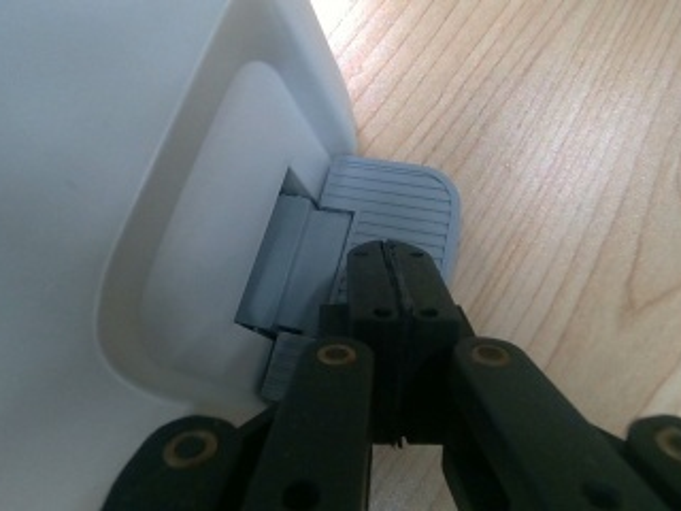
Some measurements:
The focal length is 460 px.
The depth of the grey pedal near (394, 209) is 10.8 cm.
In this image, the depth of the spot at pixel (162, 52) is roughly 6.2 cm.
distance from the spot at pixel (162, 52) to the grey pedal near (394, 209) is roughly 6.1 cm
The distance from the camera to the spot at pixel (667, 409) is 10.0 cm.
Of the spot at pixel (573, 192) and the spot at pixel (94, 377), the more remote from the camera is the spot at pixel (573, 192).
Between the spot at pixel (526, 282) and the spot at pixel (488, 67), the one that lies farther from the camera is the spot at pixel (488, 67).
From the viewpoint of this photo, the spot at pixel (613, 484) is 4.8 cm away.
